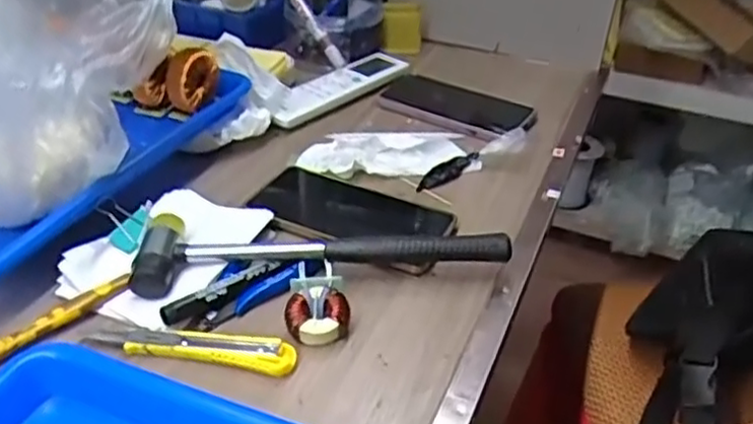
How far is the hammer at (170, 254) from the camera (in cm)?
51.2
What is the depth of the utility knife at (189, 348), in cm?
44.9
